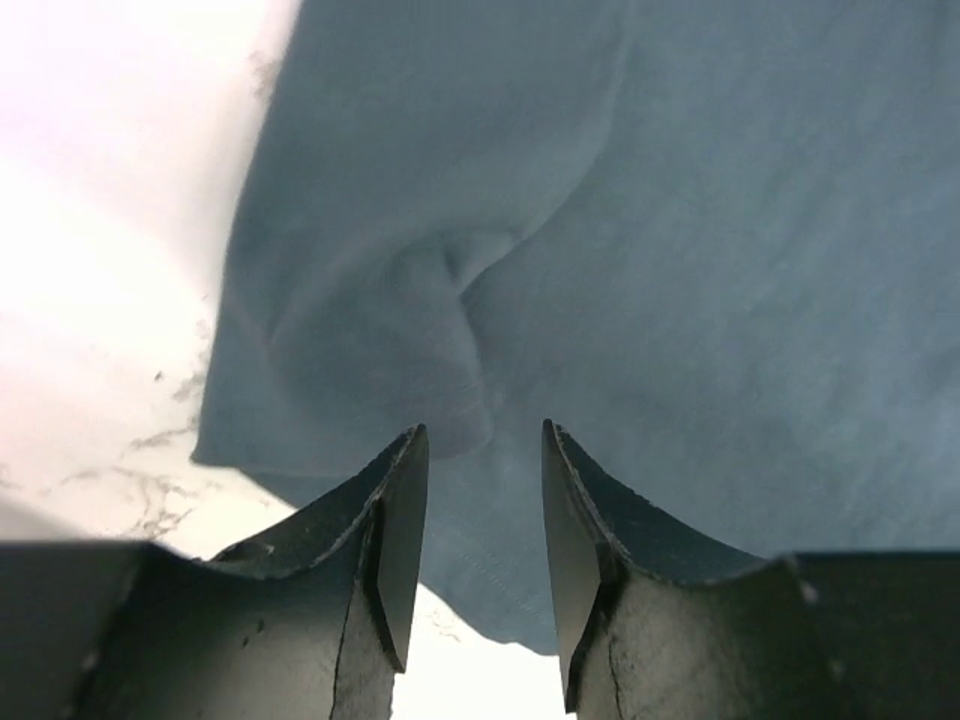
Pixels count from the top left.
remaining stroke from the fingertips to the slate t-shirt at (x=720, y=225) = 7.3 centimetres.
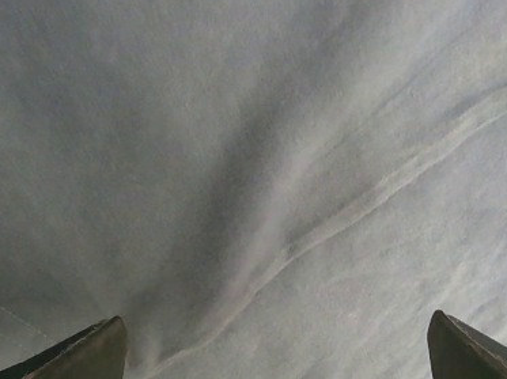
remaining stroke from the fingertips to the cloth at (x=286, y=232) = 4.1 centimetres.
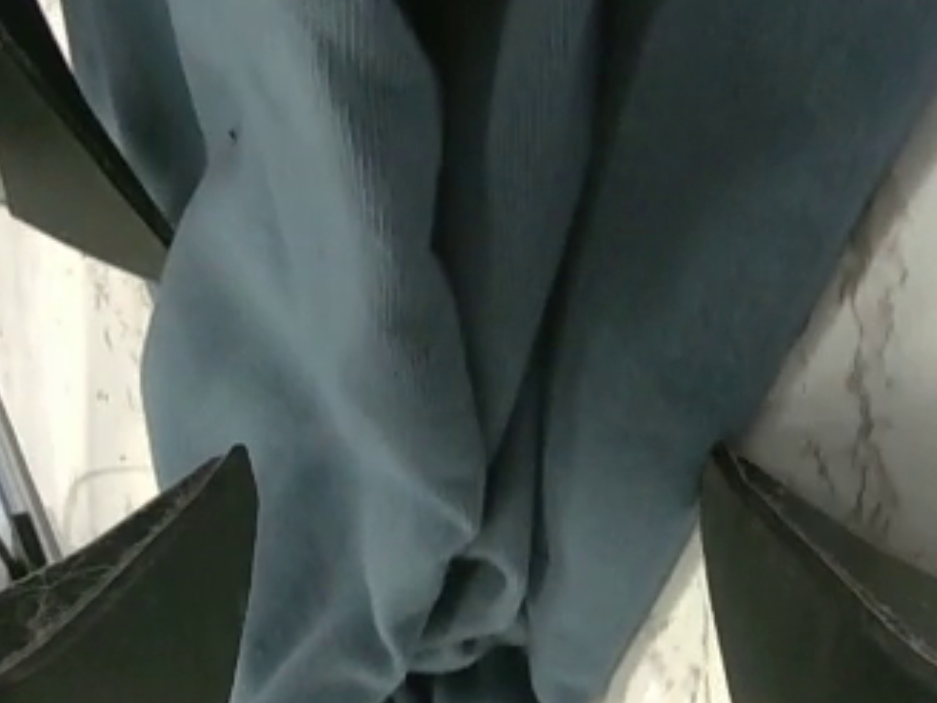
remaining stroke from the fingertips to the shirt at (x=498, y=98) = 2.0 centimetres.
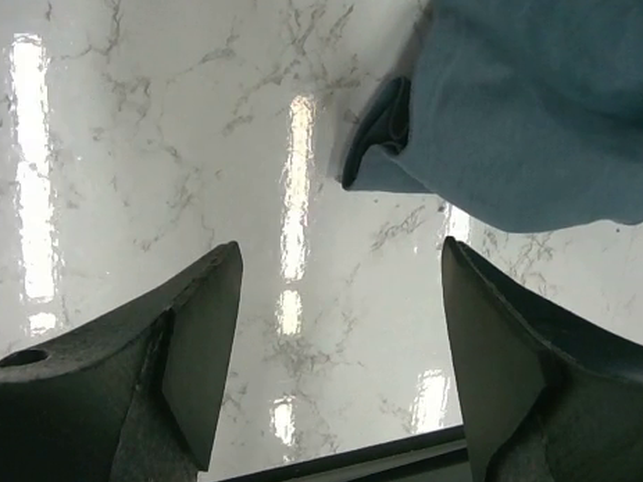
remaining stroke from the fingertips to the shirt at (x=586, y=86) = 17.9 centimetres.
